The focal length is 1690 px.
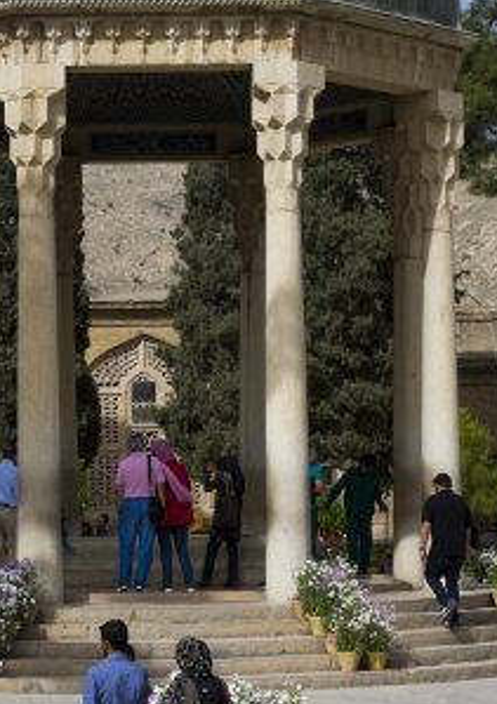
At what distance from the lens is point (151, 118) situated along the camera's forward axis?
797 inches

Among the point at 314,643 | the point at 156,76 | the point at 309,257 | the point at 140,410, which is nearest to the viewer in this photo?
the point at 314,643

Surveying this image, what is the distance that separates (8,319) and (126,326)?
339 inches

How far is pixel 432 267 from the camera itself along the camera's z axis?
17.1 metres

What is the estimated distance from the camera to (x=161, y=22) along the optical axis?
15340 millimetres

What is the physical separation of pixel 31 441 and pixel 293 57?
4173 millimetres

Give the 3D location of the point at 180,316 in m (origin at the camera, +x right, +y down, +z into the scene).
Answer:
(-1.62, -0.83, 40.15)

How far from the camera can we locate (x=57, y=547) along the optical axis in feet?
50.3

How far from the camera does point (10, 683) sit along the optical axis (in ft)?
45.9

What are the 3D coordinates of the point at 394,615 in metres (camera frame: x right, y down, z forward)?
(1.36, 2.45, 15.71)

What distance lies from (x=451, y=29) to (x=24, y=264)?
4.91 meters

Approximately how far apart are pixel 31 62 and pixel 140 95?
13.6 feet

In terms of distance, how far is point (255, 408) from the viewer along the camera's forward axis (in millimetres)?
20097

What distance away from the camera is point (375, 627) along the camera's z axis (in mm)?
14528

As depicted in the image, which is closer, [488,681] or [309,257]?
[488,681]

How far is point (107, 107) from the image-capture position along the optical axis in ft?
65.0

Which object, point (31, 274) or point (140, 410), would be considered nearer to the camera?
point (31, 274)

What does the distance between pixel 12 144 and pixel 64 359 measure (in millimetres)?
7911

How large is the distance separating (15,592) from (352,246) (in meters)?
21.5

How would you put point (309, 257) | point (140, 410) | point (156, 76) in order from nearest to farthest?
point (156, 76) < point (309, 257) < point (140, 410)

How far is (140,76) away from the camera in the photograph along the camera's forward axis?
18442 millimetres

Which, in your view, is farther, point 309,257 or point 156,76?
point 309,257

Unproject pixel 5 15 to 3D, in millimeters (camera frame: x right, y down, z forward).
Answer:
(-2158, -2983, 15188)
